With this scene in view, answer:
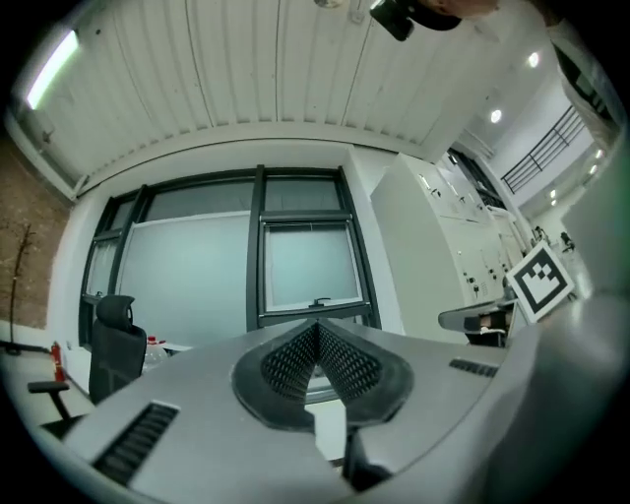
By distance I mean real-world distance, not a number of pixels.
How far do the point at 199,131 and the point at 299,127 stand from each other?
110.8 cm

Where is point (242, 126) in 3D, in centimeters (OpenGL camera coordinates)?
(-75.8, 128.6, -119.1)

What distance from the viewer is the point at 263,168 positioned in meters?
1.438

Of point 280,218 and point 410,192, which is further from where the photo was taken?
point 280,218

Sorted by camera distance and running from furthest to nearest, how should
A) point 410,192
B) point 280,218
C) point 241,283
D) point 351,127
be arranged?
point 351,127 > point 280,218 > point 241,283 > point 410,192

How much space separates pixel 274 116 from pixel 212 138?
0.679 meters

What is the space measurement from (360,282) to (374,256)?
0.235 metres

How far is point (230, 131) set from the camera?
1167 mm

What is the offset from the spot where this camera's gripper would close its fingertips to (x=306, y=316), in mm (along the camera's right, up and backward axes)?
(-71, -420, -888)

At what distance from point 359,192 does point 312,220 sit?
1.612 feet

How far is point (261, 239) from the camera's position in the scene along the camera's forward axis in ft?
3.786

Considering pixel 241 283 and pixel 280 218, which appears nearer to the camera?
pixel 241 283

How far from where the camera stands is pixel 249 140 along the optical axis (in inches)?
48.43

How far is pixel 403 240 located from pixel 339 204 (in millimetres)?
982

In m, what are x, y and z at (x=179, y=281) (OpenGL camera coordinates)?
(-1.151, -0.266, -0.988)

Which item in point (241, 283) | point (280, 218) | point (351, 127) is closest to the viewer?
point (241, 283)

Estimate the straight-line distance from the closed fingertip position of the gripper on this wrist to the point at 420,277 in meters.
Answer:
0.740

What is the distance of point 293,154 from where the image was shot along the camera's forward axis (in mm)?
1394

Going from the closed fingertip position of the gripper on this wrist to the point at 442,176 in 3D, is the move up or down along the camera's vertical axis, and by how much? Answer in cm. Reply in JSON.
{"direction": "up", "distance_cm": 51.8}

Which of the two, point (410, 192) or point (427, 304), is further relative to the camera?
point (410, 192)

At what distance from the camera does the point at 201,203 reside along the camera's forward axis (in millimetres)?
1349

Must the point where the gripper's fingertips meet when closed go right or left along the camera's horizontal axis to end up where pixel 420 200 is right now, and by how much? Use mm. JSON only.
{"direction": "right", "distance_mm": 503}

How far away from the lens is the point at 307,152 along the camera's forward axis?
4.574 ft

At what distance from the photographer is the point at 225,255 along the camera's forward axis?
3.715 ft

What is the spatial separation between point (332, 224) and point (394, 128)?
150.1cm

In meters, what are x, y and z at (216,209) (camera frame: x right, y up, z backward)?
(-1.028, 0.420, -1.344)

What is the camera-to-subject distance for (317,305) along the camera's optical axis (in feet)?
3.473
